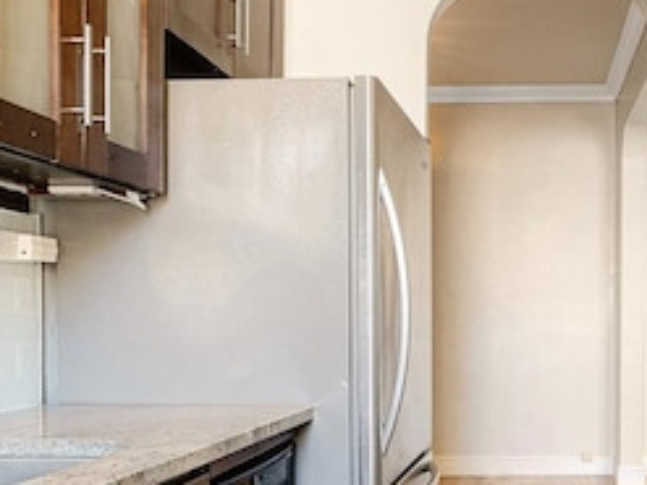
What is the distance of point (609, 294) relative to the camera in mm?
5303

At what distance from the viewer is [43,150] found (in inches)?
63.1

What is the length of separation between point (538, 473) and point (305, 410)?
12.9 feet

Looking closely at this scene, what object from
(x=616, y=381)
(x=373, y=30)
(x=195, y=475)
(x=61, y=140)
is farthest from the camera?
(x=616, y=381)

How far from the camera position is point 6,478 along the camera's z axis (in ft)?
4.82

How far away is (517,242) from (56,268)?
12.9 feet

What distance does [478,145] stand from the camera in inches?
225

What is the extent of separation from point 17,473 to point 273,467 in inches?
20.2

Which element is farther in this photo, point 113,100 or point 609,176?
point 609,176

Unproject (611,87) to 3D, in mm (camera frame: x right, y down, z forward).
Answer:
(1929, -1034, 5388)

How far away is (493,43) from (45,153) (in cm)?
359

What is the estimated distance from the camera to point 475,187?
18.6 ft

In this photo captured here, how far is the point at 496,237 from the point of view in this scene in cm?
559

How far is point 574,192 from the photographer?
5.50m

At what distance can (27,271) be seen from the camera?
6.86 feet

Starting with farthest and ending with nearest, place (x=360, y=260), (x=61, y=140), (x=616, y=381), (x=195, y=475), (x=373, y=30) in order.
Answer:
(x=616, y=381)
(x=373, y=30)
(x=360, y=260)
(x=61, y=140)
(x=195, y=475)

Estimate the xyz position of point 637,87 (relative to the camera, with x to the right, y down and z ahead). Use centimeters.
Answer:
(184, -91, 469)

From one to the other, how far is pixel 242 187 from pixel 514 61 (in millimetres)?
3458

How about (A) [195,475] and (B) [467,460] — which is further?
(B) [467,460]

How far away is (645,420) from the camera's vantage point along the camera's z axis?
5.10 meters

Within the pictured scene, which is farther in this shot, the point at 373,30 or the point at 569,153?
the point at 569,153

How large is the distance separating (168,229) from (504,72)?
372 centimetres

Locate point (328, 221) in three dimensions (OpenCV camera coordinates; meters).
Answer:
(0.02, -0.04, 1.97)
